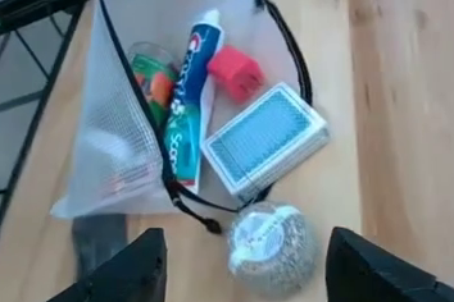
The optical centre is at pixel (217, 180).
Operator: camera frame is x right, y down, z forward. where is the toothpaste tube, in inches?
Robot: (-0.9, -3.5, 15.2)
Operator: Give the position of the blue card deck in the camera frame (x right, y down, z forward), in inches.
Robot: (1.6, -1.2, 13.3)
Operator: Report the 3D vector pointing from the gripper's fingertips to the grey ball. Axes: x right, y down, z forward. Units: inches.
Robot: (1.0, 1.0, 6.3)
